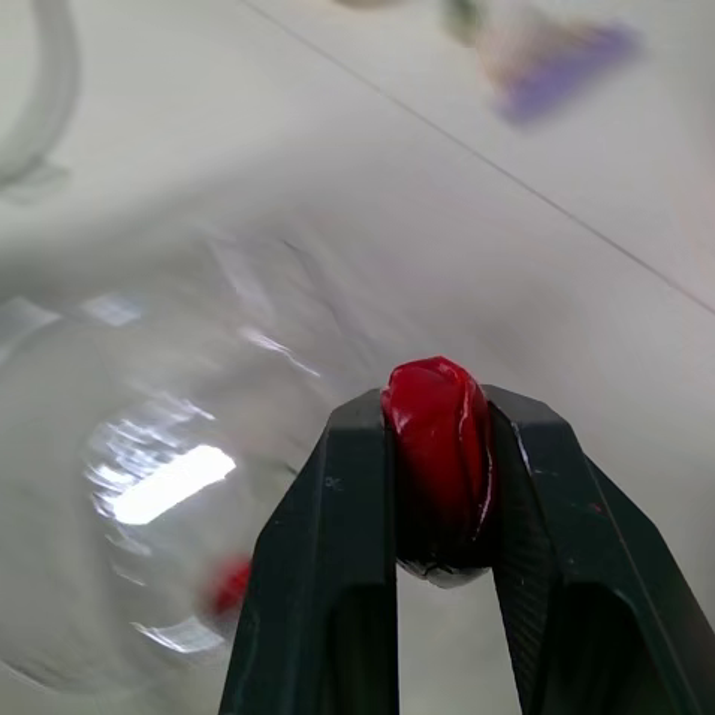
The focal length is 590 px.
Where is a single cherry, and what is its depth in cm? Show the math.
Pixel: (436, 456)
Edges: (430, 358), (456, 572)
Span in pixels = sqrt((456 - 430)^2 + (572 - 358)^2) = 216 px
Physical span: about 3.0 cm
Depth = focal length * physical span / span in pixels = 590 * 3.0 / 216 = 8.2 cm
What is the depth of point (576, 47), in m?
0.382
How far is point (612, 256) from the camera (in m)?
0.305
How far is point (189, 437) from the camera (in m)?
0.268
